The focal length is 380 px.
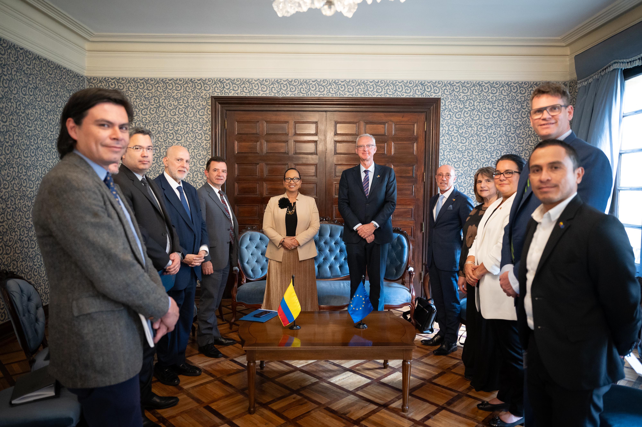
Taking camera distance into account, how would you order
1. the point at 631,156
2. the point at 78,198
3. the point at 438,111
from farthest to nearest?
the point at 438,111, the point at 631,156, the point at 78,198

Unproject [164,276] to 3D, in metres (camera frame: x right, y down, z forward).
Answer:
(-0.99, 0.40, 2.44)

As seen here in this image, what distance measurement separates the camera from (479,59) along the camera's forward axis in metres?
4.91

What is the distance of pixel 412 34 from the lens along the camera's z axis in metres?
4.67

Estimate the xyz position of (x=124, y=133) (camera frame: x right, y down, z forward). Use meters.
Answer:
(-0.69, -0.28, 1.35)

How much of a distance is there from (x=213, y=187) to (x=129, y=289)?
243 cm

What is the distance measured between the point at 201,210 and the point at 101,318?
2105 mm

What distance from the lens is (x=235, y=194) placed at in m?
5.04

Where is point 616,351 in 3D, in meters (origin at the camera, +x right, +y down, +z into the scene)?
(1.09, 0.51, 1.42)

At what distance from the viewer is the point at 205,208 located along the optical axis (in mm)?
3443

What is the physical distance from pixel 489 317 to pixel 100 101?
2.32m

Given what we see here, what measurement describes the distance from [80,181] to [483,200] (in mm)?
2661

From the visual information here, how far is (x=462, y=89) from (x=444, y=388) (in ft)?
12.2

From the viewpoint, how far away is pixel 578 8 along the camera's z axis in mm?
3943

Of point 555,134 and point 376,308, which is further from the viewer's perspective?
point 376,308

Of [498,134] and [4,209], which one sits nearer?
[4,209]

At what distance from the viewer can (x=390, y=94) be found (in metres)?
4.93

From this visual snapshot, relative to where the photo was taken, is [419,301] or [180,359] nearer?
[180,359]

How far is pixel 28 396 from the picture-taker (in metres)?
1.70

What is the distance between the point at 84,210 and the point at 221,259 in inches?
90.6

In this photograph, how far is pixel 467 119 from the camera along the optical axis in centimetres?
499

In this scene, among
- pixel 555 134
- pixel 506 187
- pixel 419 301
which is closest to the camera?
pixel 555 134

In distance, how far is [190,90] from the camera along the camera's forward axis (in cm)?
494
